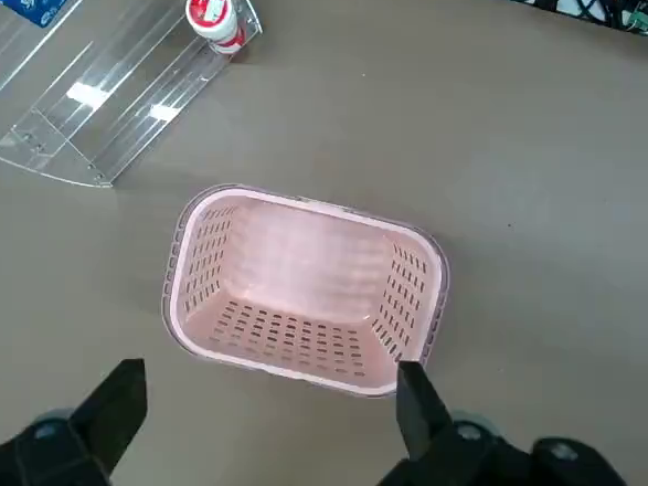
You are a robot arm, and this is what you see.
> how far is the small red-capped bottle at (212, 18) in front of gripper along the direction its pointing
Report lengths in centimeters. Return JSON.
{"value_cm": 36.3}
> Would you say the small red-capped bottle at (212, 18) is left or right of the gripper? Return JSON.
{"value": "left"}
